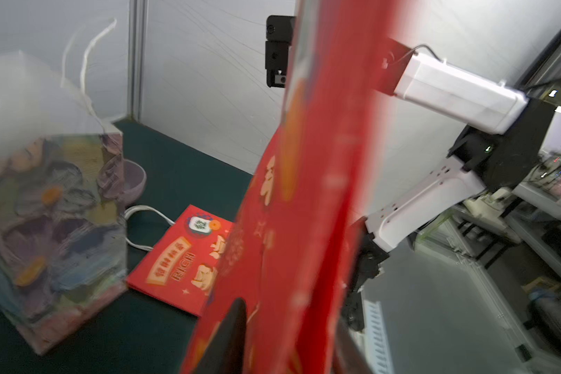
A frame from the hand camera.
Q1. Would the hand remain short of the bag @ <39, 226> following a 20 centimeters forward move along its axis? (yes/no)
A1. no

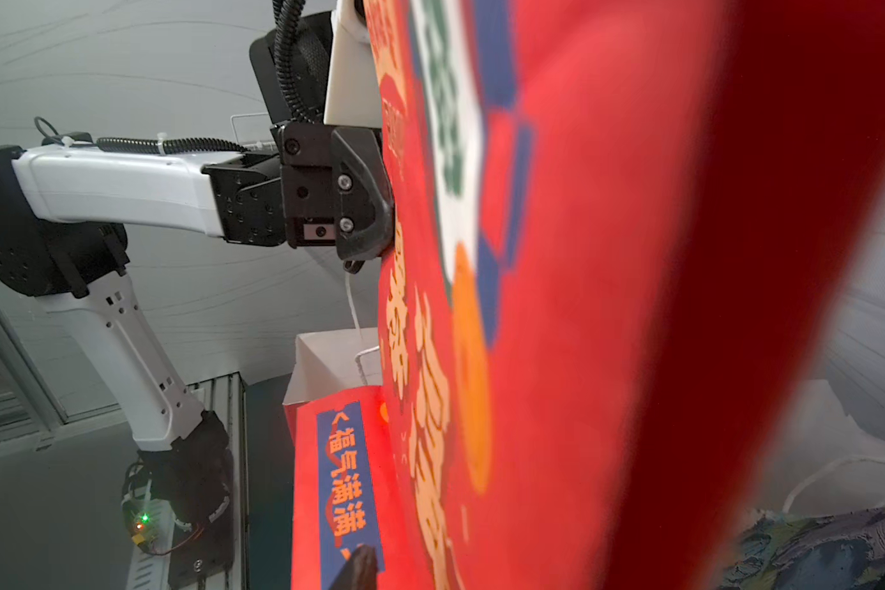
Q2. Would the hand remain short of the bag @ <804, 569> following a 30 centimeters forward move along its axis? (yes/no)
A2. no

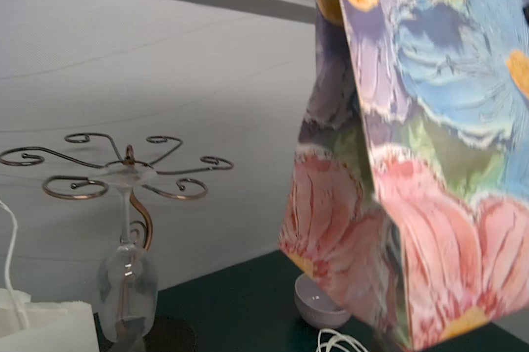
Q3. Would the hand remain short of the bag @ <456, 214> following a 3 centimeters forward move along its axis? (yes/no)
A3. yes

